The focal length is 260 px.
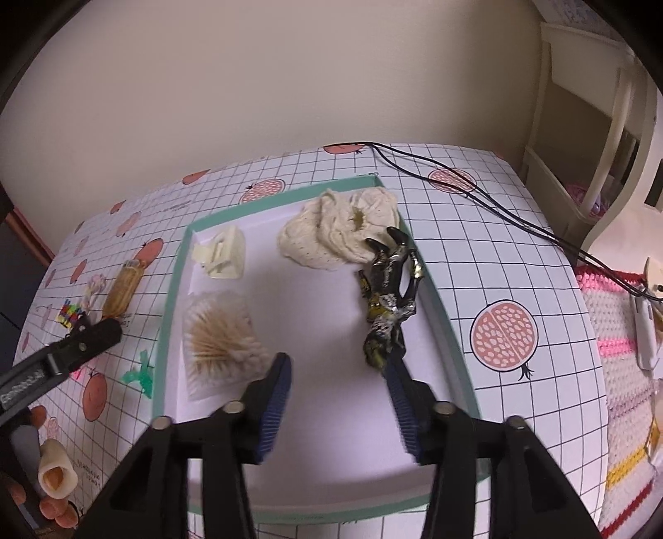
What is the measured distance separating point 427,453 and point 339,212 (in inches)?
7.34

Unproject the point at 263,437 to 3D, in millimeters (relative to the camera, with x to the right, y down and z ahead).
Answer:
(-23, 46, 70)

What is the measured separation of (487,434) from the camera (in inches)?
2.54

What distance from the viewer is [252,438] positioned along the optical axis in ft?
0.221

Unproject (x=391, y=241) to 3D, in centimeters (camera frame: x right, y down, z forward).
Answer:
(4.6, -4.3, 20.7)

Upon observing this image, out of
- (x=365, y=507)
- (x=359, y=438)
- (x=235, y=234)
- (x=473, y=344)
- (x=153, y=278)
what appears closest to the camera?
(x=365, y=507)

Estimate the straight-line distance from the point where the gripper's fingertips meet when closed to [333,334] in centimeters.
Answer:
6.8

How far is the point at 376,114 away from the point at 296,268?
1.037 ft

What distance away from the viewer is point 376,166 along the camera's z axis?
1.056 feet

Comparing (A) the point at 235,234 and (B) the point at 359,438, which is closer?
(B) the point at 359,438

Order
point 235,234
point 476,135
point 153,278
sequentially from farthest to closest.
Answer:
point 476,135
point 153,278
point 235,234

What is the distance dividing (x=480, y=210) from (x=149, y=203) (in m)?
0.578

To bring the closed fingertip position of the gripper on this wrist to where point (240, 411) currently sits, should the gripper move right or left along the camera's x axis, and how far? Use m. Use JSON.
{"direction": "left", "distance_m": 0.032}

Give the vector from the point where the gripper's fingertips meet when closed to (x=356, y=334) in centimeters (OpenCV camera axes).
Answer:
(1.5, -0.5, 6.5)

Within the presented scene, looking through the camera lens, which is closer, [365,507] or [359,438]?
[365,507]

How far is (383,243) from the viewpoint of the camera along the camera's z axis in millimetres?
207

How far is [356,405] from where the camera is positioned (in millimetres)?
165

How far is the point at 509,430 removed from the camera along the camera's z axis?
60mm

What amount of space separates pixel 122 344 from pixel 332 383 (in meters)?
0.259

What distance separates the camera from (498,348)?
0.171m

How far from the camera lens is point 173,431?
0.063 metres

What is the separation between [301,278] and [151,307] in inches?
7.56

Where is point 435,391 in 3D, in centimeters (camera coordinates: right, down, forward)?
(7.1, 6.9, 16.2)

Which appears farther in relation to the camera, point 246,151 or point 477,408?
point 246,151

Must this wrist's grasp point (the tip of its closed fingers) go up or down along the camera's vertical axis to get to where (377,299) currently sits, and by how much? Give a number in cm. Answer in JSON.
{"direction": "up", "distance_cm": 3.2}

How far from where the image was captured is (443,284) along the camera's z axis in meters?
0.210

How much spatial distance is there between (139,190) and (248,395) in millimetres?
645
